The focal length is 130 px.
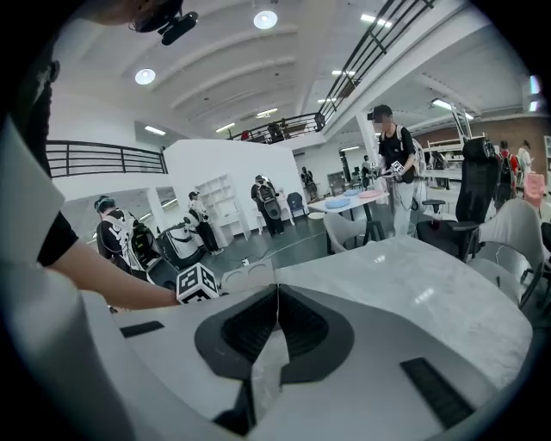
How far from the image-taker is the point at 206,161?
3.33 meters

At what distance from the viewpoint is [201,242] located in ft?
11.20

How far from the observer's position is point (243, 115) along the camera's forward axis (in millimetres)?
6100

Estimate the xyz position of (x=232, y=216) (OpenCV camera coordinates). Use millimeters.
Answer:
(-1335, -115, 3624)

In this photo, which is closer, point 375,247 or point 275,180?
point 375,247

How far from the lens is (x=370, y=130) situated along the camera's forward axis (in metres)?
2.44

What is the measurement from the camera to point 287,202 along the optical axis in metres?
3.58

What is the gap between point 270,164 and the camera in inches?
138.38

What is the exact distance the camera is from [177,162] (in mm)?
3257

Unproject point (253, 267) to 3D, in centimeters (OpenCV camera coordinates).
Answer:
(-11.3, 21.2, 56.7)

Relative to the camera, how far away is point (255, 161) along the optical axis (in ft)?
11.35

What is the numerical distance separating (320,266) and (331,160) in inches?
250.70

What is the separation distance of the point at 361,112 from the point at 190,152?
476.9 cm

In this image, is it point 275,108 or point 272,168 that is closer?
point 272,168

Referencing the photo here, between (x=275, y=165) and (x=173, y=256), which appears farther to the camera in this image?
(x=275, y=165)

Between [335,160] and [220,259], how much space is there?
20.337 ft

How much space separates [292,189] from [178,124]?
19.375 feet

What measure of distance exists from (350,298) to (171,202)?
255.84 inches

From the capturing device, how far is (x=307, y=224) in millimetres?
3312

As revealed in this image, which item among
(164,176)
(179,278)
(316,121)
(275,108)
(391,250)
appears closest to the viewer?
(179,278)

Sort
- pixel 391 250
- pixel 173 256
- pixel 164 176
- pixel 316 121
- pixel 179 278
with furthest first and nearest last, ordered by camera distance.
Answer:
pixel 316 121
pixel 164 176
pixel 173 256
pixel 391 250
pixel 179 278

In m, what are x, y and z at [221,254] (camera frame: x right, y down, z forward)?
(-1.406, 0.839, 3.029)

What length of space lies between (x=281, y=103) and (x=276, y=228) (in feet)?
23.98
